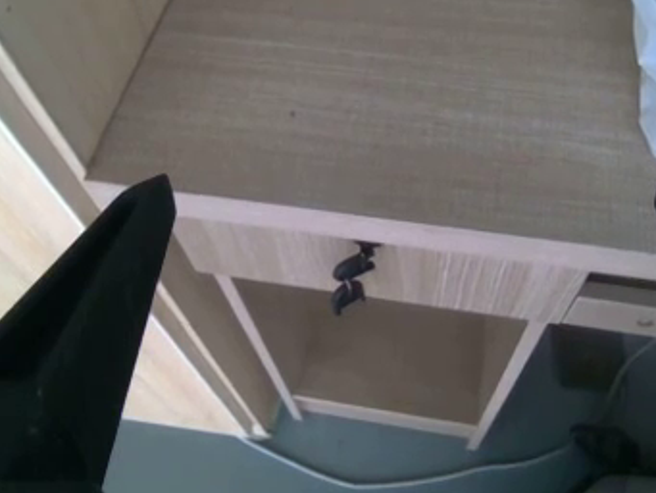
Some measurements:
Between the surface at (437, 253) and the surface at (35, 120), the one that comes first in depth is the surface at (35, 120).
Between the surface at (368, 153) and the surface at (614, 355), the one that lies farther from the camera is the surface at (614, 355).
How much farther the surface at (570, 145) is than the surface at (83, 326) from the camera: 28.6 cm.
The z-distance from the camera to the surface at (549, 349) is 103.8 cm.
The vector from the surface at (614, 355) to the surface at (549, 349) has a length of 10.6 cm.
